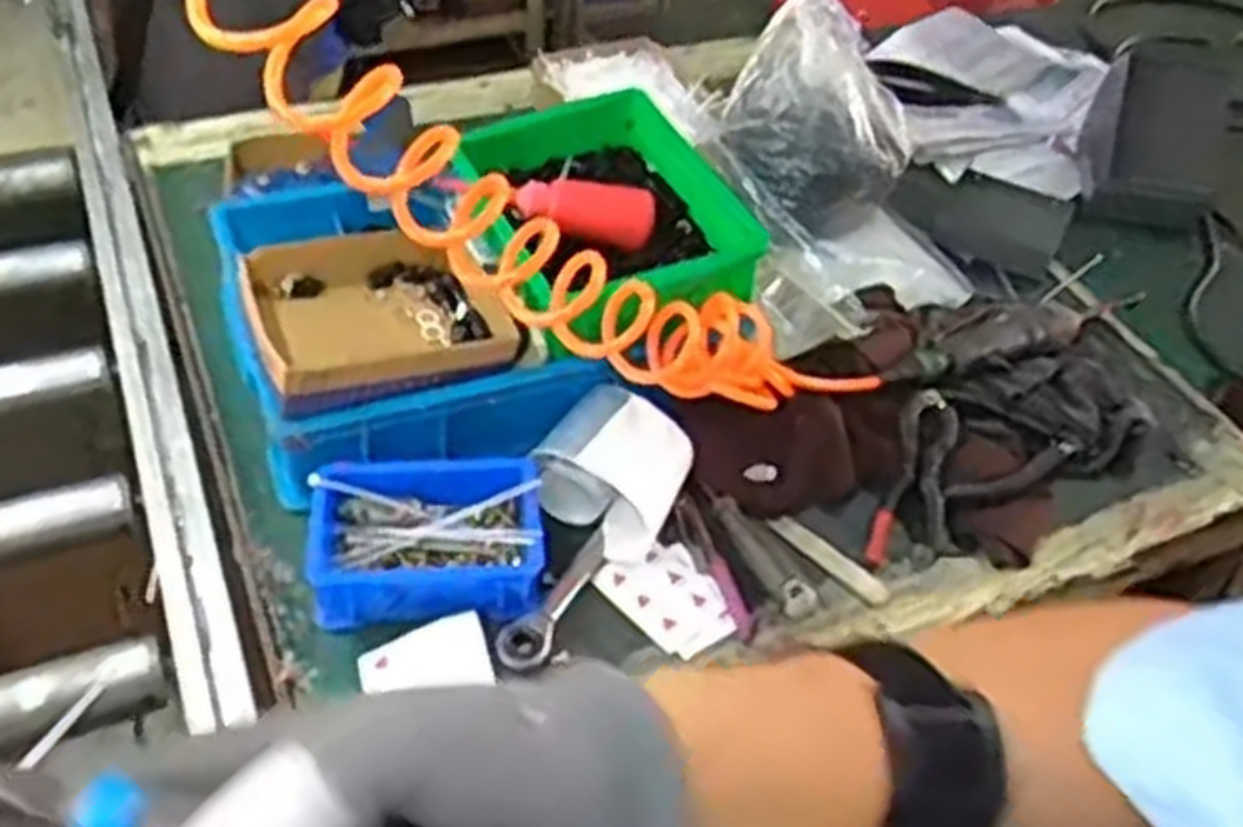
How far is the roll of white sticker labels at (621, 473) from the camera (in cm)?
88.1
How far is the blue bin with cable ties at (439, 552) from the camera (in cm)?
83.0
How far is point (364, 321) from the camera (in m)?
0.873
